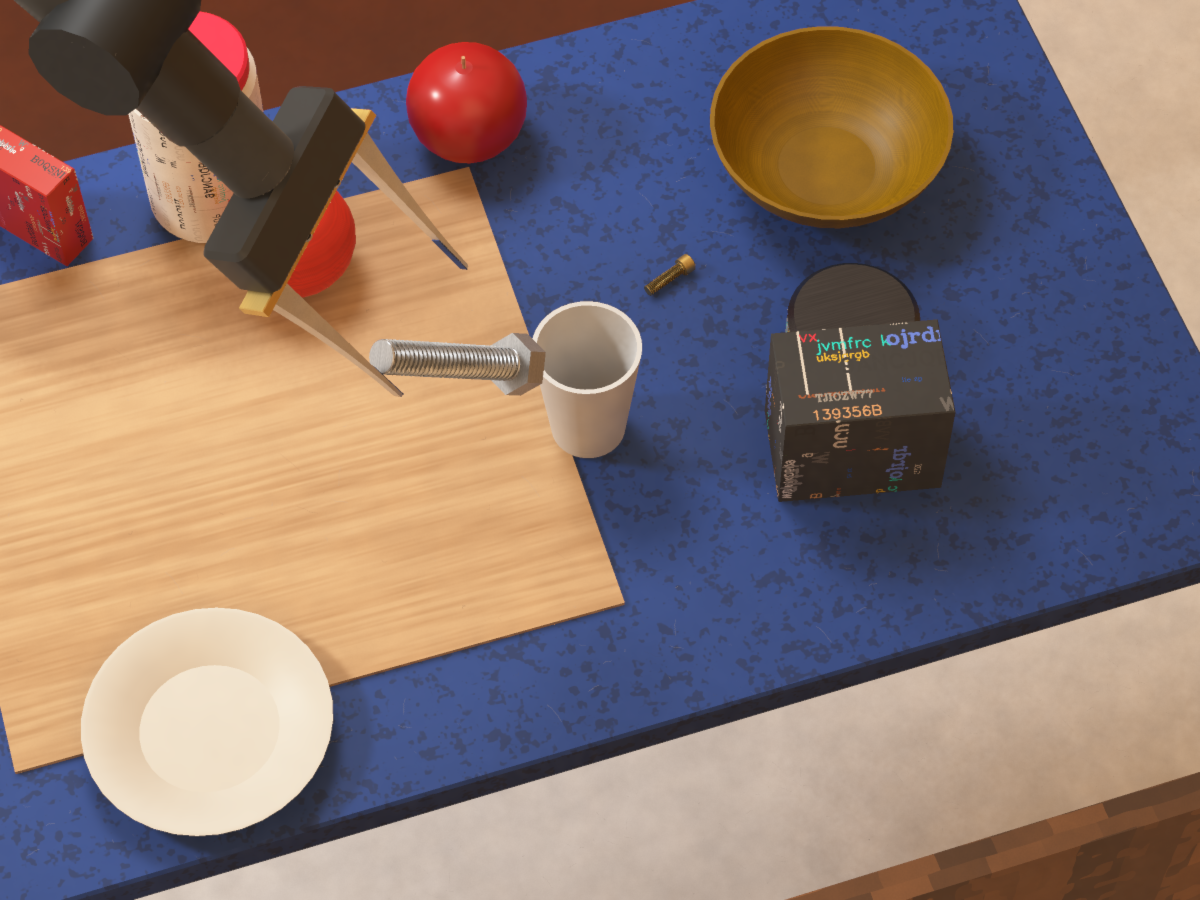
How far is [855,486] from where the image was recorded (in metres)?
1.765

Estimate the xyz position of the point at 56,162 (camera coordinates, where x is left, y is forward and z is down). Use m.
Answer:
(0.348, 1.816, -0.184)

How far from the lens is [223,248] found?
144.7 centimetres

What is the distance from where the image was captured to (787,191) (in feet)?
6.206

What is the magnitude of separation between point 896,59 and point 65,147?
0.831 metres

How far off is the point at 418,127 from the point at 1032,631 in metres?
0.519

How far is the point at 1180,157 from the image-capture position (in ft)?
10.049

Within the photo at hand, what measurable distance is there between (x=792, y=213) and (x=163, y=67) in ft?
1.842

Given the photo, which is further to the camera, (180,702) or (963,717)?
(963,717)

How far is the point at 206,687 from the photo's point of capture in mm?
1701

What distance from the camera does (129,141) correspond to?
2.431 metres

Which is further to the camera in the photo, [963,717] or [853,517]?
[963,717]

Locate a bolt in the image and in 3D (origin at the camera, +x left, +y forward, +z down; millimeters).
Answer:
[671,274], at (-47, 1852, -115)

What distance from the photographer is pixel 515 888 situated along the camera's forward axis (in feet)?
8.631

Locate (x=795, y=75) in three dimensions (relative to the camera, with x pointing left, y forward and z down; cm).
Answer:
(-13.2, 191.7, -25.3)

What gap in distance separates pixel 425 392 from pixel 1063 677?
1.113m

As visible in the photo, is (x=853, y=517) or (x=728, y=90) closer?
(x=853, y=517)

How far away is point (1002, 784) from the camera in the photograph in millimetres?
2682
